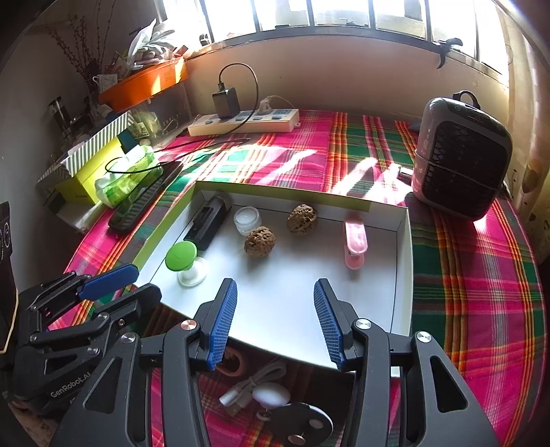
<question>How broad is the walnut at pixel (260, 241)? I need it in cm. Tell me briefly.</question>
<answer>Roughly 2.9 centimetres.</answer>
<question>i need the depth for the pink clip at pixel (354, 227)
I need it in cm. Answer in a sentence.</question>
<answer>The pink clip at pixel (354, 227) sits about 17.8 centimetres away.</answer>
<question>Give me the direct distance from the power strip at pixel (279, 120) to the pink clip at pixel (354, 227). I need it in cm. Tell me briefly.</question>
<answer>Approximately 27.8 centimetres.</answer>
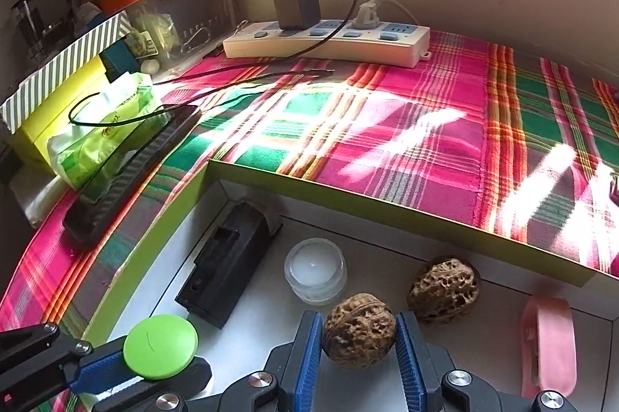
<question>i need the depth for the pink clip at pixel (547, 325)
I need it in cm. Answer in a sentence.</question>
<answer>The pink clip at pixel (547, 325) sits about 10.4 centimetres away.</answer>
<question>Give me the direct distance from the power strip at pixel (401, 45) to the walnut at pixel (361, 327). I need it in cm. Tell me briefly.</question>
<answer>Approximately 26.4 centimetres.</answer>
